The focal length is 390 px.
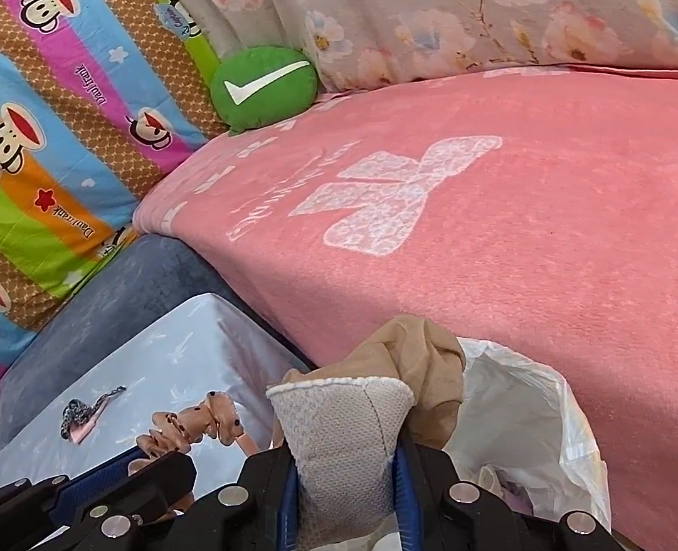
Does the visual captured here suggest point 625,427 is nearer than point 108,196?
Yes

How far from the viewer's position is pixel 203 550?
0.055 m

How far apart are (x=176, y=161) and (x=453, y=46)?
86.9 centimetres

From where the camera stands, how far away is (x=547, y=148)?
410 millimetres

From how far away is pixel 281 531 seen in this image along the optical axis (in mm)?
64

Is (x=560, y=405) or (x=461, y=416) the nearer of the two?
(x=560, y=405)

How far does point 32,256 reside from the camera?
84.5 cm

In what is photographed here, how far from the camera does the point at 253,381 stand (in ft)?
1.411

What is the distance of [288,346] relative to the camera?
2.133 feet

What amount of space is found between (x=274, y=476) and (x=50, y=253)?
1145 millimetres

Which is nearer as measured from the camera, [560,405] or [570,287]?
[560,405]

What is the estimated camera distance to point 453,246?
13.53 inches

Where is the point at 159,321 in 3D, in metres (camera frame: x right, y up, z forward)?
(-0.284, -0.066, 0.567)

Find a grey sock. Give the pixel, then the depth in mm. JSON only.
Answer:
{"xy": [344, 441], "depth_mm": 90}

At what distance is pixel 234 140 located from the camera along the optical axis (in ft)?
3.793

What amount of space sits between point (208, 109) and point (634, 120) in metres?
1.193

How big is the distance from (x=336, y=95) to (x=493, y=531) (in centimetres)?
123.9

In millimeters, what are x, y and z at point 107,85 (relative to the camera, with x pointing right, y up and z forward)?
(-672, 585, 898)
